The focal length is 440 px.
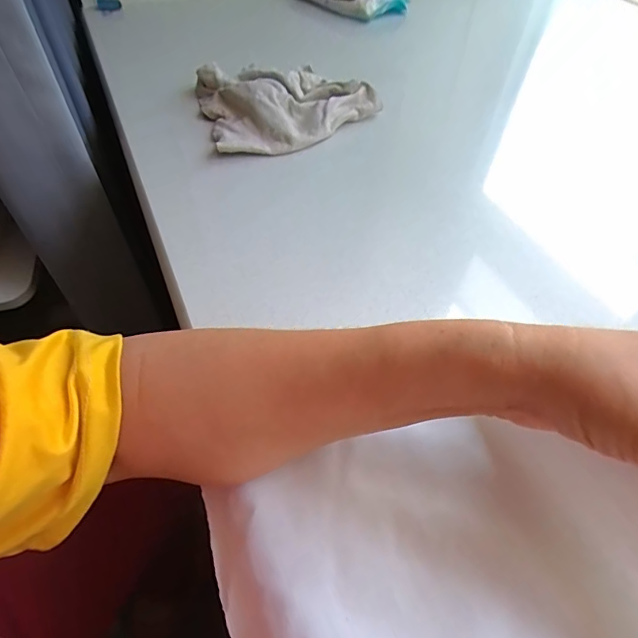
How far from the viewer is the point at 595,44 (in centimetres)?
104.6

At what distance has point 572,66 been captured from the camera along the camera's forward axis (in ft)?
3.63

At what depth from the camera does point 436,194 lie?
1.35 m

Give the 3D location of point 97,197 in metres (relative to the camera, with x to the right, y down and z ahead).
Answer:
(-0.273, -0.149, 0.545)

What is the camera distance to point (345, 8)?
69.0 cm

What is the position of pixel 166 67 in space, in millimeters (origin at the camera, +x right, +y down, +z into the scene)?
(-308, -509, 895)

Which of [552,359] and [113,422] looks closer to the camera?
[552,359]

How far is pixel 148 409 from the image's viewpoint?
227 mm

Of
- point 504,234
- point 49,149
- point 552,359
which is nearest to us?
point 552,359

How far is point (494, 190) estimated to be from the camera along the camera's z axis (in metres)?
1.39

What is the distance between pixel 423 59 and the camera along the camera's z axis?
100.2cm

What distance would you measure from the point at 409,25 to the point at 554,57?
440mm

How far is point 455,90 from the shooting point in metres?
1.10

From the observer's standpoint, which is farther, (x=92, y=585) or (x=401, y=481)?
(x=92, y=585)

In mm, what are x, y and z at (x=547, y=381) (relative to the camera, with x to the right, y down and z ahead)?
(91, 25, 176)

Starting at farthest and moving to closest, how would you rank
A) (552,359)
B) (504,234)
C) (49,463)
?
1. (504,234)
2. (49,463)
3. (552,359)

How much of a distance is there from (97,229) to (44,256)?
83 mm

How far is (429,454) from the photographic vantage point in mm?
259

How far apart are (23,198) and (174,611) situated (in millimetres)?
662

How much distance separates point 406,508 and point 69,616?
0.45m

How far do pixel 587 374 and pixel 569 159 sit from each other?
4.439 ft

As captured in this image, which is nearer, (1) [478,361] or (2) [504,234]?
(1) [478,361]

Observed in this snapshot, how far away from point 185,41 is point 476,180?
0.91m
